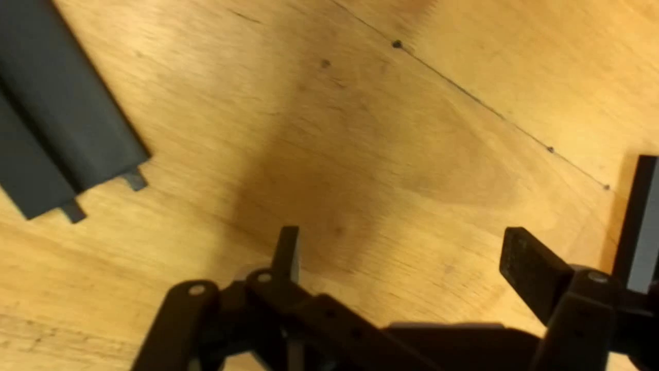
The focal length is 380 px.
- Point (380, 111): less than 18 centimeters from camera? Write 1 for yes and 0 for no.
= 0
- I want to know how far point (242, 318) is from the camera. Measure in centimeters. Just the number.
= 11.2
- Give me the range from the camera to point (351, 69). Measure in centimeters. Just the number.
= 22.9
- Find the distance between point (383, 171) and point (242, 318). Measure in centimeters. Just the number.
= 15.7
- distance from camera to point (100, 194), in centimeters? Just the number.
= 20.6
